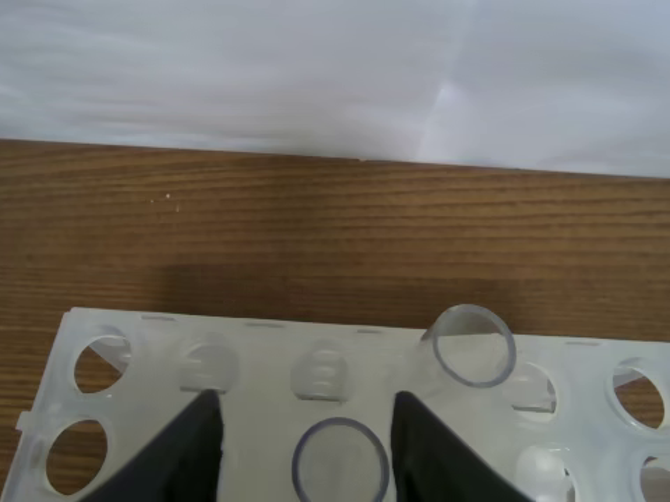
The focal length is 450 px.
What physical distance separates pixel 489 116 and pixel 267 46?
0.127 metres

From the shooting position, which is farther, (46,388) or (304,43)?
(304,43)

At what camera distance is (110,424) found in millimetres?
115

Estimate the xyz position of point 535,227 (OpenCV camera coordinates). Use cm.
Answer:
(11.6, -1.3, 27.1)

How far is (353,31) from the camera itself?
213mm

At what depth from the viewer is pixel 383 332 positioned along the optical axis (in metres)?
0.131

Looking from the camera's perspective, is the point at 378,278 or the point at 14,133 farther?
the point at 14,133

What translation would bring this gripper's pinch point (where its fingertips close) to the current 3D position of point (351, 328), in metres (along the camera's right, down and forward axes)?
(0.011, -0.014, 0.034)

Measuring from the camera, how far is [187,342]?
0.125 m

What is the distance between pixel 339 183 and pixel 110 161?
0.473 ft

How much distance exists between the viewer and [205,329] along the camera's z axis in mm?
126

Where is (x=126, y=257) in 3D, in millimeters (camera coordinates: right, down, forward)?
(-115, 3, 241)

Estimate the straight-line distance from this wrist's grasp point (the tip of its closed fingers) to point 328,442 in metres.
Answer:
0.025

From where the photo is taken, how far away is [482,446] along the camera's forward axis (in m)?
0.119

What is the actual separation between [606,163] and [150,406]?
0.291 metres

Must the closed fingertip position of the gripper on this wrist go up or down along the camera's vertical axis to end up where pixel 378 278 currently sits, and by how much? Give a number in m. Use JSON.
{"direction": "up", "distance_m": 0.021}

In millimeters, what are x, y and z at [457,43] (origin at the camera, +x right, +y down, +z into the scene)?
(58, -99, 219)

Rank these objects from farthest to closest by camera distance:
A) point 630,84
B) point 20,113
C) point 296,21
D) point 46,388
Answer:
1. point 20,113
2. point 630,84
3. point 296,21
4. point 46,388

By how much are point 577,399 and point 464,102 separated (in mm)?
172

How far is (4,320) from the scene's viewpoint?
21.8 centimetres

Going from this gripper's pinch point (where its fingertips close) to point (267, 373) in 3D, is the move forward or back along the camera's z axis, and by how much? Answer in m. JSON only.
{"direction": "forward", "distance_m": 0.026}

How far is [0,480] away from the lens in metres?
0.182

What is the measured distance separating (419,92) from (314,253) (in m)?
0.102

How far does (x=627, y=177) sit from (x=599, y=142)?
1.62 inches

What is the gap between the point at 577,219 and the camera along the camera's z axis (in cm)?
27.6

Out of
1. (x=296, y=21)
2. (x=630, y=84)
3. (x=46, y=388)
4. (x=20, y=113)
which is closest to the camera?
(x=46, y=388)
